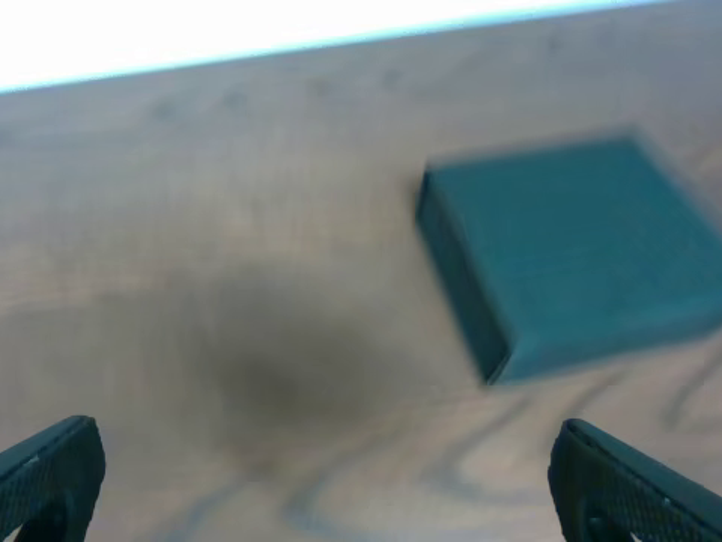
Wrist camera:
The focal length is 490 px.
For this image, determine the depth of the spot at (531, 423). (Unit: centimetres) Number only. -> 38.9
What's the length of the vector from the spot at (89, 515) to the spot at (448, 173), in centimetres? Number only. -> 37.0
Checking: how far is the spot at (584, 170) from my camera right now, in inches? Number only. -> 16.6
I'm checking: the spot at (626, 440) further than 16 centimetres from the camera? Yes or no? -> yes
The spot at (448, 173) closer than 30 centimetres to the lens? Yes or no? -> no
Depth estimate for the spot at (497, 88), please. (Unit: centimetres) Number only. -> 61.9
